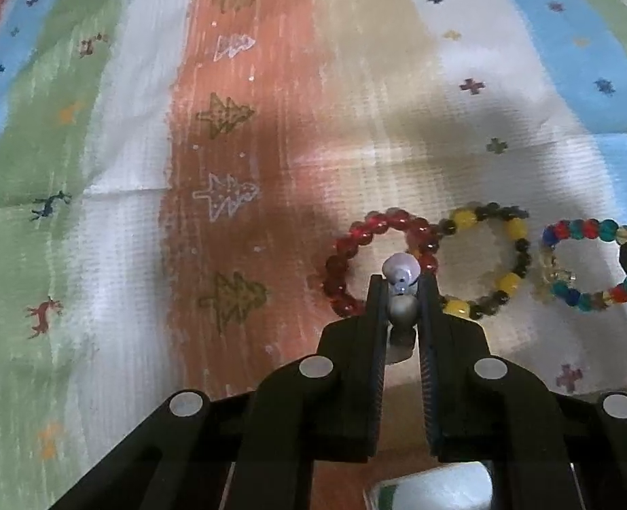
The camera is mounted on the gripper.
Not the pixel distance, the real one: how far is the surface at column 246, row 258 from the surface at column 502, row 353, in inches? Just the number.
6.4
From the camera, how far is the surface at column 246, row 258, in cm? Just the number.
24.9
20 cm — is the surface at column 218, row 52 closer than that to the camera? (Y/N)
N
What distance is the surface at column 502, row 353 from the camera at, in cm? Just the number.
22.8
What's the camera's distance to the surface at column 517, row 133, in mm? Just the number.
272
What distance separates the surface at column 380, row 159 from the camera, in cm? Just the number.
27.1
